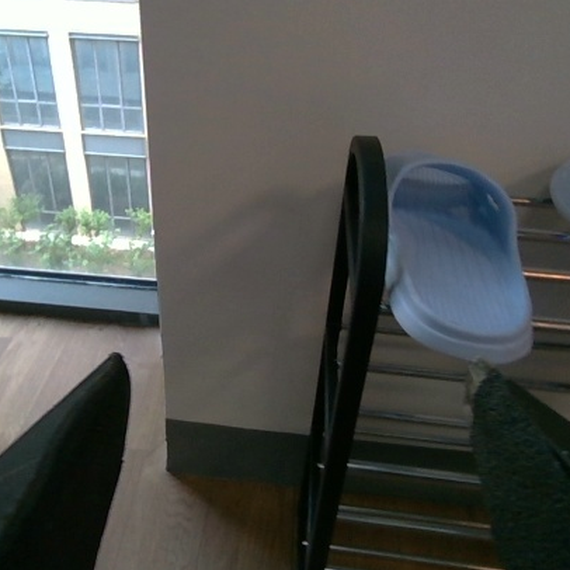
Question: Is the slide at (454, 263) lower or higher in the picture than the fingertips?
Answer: higher

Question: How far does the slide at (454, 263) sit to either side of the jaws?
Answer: 12.9 centimetres right

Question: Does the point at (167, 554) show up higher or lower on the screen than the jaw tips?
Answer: lower

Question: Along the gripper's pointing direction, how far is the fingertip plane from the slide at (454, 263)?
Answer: 23.2 centimetres

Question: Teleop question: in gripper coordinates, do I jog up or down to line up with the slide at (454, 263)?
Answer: down

